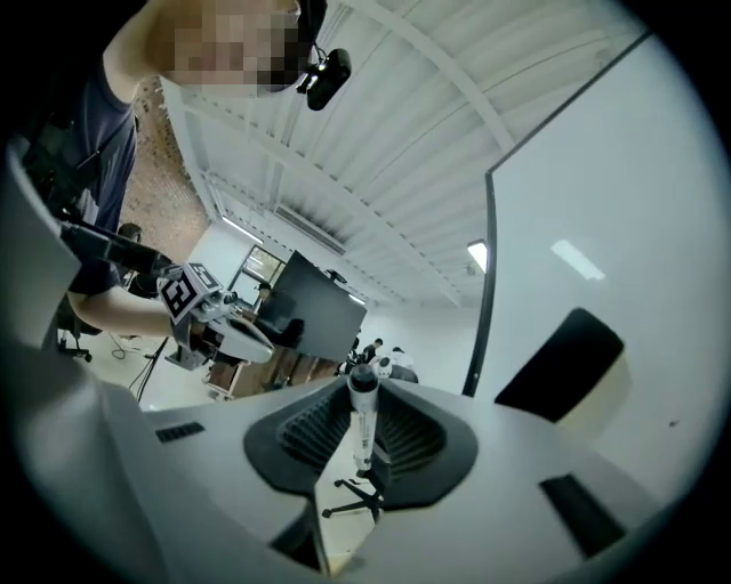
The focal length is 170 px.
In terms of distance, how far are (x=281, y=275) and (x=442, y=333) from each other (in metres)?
3.411

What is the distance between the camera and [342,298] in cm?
177.6

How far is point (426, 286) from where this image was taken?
12.158ft

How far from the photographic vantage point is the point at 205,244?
3.511 metres

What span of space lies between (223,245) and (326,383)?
209.59 inches

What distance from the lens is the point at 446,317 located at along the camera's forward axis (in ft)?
11.827

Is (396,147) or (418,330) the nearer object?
(396,147)

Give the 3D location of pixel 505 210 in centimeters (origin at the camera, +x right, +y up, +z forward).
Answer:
(24.8, 13.9, 23.5)

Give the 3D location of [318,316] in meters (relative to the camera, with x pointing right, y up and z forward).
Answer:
(-0.421, -0.250, 1.557)

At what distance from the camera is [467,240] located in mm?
2036

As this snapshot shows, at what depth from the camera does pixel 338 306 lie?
1.753 m

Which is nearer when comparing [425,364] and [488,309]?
[488,309]

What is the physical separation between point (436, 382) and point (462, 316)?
1.440m

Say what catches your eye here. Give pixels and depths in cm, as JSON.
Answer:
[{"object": "marker", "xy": [362, 413], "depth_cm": 9.3}]

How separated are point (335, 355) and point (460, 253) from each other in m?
2.228

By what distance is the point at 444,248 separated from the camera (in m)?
2.373

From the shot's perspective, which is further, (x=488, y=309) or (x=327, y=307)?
(x=327, y=307)

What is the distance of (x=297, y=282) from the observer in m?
1.319
